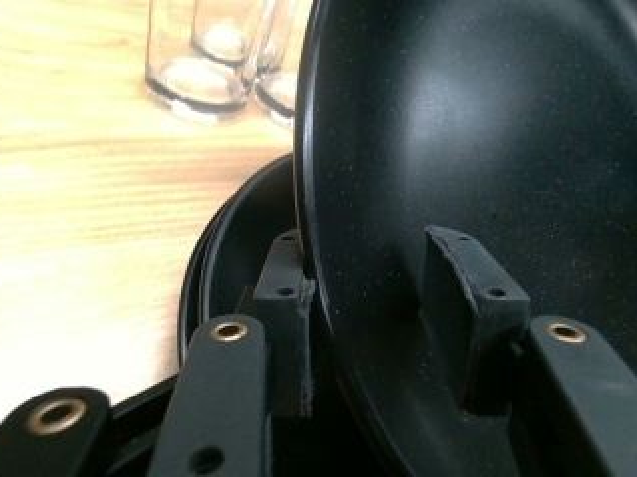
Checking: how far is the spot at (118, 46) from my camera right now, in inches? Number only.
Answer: 10.4
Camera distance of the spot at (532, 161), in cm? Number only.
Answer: 15.8
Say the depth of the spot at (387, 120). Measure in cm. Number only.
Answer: 11.6
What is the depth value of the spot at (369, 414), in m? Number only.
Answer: 0.082
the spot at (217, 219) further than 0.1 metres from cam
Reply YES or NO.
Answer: YES
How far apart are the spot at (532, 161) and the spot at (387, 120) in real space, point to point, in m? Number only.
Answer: 0.074
